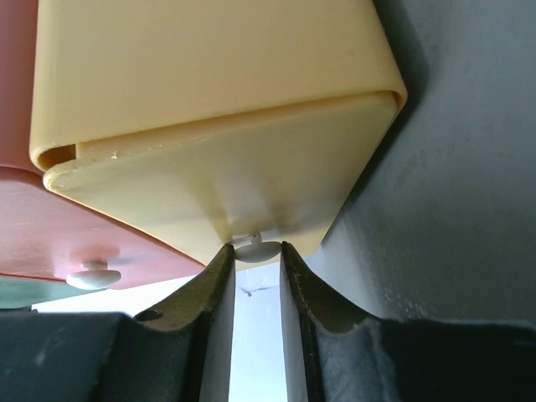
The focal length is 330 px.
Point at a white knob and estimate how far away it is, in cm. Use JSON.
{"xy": [97, 278], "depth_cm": 13.7}
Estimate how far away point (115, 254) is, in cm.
13.3
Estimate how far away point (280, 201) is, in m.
0.100
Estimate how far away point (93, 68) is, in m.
0.058
